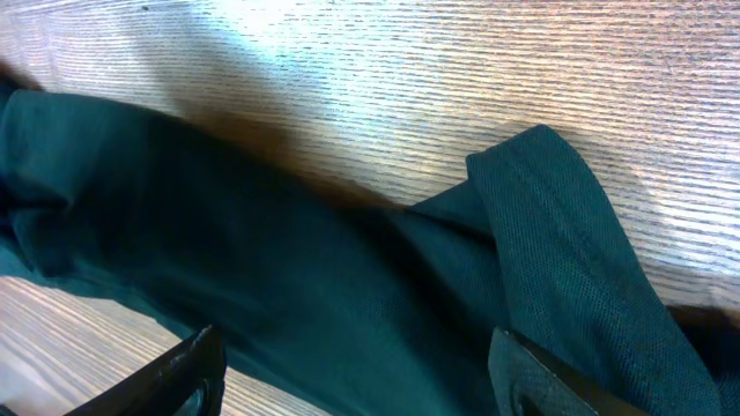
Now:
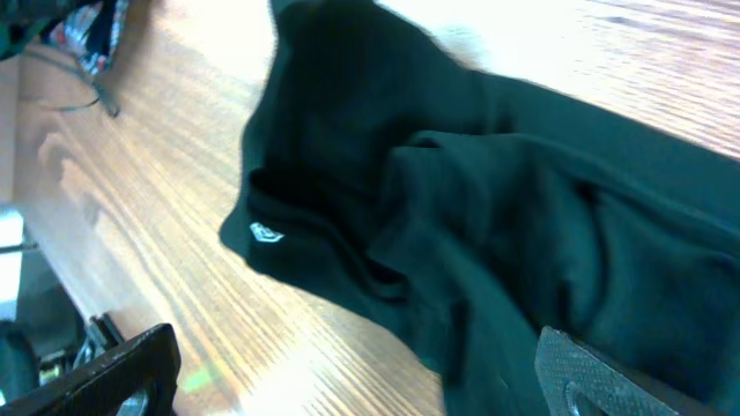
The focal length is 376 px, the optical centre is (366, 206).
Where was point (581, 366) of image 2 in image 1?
on the gripper
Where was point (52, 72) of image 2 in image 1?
out of view
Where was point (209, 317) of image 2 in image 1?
[60, 363]
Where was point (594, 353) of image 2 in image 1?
on the gripper
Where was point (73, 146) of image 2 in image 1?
out of view
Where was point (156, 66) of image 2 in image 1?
out of view
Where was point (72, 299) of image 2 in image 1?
out of view
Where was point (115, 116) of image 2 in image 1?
out of view
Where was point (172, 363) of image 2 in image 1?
on the gripper
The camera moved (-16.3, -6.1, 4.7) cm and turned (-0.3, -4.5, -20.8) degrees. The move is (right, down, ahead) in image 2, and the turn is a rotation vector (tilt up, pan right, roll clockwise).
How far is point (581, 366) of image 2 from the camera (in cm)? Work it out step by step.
In image 1: it moves with the camera, so can't triangulate
Estimated depth ≈ 7.7 cm
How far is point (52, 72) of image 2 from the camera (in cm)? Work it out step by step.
In image 1: out of view, so can't triangulate
Estimated depth ≈ 51.9 cm
